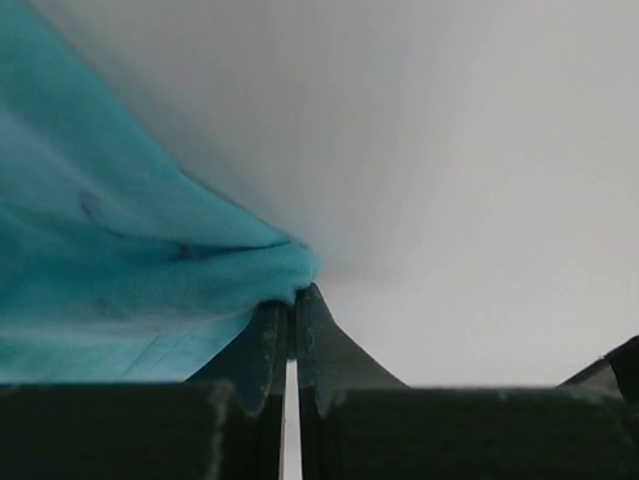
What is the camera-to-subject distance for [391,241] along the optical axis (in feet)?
0.41

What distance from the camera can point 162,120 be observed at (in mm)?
96

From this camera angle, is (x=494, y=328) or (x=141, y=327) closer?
(x=141, y=327)

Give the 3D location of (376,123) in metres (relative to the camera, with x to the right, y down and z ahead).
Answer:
(0.011, -0.022, 0.097)

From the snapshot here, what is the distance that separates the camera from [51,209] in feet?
0.36

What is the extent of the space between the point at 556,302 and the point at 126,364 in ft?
0.41

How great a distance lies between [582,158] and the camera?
0.341ft

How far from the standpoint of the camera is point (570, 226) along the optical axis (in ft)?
0.39

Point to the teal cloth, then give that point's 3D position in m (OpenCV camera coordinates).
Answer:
(73, 257), at (-0.060, 0.004, 0.121)

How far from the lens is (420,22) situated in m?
0.08

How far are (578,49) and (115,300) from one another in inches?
4.35

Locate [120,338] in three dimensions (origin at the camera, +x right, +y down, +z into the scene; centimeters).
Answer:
(-5.5, 2.7, 13.8)

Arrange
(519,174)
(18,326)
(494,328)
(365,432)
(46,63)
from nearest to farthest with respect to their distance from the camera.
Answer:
(365,432), (46,63), (519,174), (18,326), (494,328)

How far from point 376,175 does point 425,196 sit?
1.3 centimetres

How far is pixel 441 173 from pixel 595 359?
109 millimetres

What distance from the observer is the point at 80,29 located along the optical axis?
8.1 centimetres

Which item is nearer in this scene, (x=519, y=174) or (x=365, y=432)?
(x=365, y=432)

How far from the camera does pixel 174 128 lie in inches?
3.84
